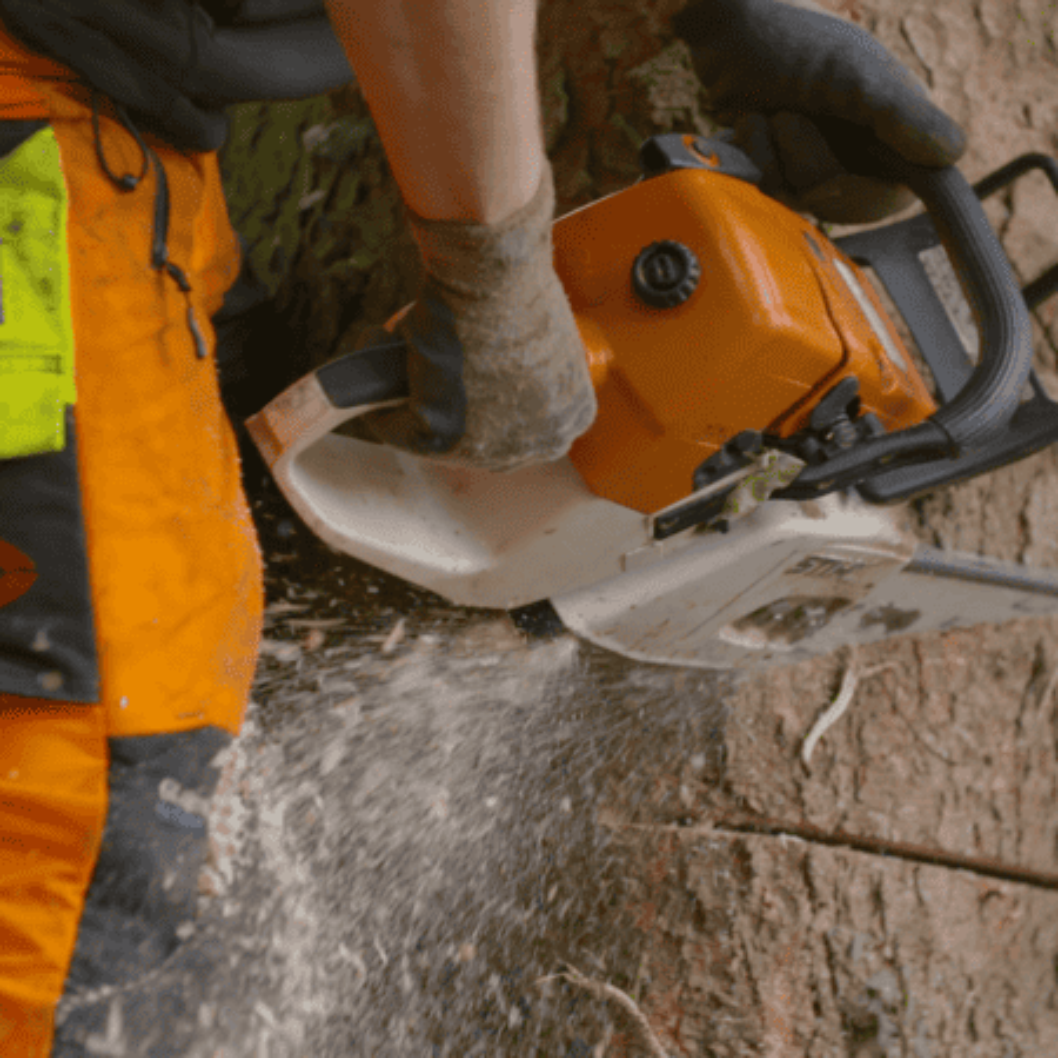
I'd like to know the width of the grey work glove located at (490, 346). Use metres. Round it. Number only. 0.11
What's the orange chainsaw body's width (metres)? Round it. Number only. 0.19
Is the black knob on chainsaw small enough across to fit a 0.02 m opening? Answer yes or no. No
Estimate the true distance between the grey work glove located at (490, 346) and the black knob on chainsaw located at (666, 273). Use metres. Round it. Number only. 0.12
